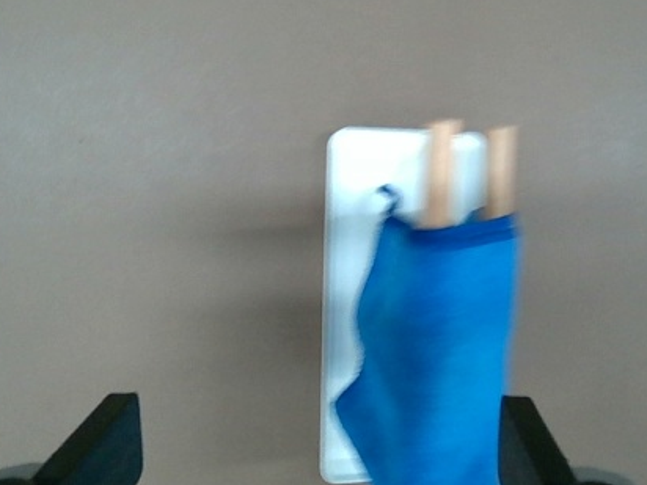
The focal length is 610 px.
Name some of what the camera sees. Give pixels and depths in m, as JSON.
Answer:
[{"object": "towel", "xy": [438, 361], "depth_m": 0.299}, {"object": "rods", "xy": [445, 156], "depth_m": 0.283}]

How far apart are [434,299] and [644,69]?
0.275m

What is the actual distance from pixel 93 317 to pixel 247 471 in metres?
0.147

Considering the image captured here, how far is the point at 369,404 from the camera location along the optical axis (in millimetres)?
337

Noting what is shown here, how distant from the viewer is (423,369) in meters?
0.300

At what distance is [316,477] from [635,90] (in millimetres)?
363

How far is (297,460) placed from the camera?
43.2 centimetres

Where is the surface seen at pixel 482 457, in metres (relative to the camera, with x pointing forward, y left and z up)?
(0.315, -0.082, -0.110)

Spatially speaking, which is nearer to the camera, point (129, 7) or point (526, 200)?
point (129, 7)

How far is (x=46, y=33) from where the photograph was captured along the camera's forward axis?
38.2 centimetres

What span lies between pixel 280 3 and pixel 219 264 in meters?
0.178

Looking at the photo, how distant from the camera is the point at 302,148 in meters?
0.408

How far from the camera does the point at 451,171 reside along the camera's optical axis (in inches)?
11.27

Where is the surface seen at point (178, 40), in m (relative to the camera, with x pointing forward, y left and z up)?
(0.391, 0.094, 0.131)

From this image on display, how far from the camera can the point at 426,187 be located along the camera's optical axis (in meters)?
0.291

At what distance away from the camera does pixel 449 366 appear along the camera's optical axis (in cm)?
30.0

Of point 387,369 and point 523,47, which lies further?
point 523,47

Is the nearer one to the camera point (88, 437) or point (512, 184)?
point (88, 437)
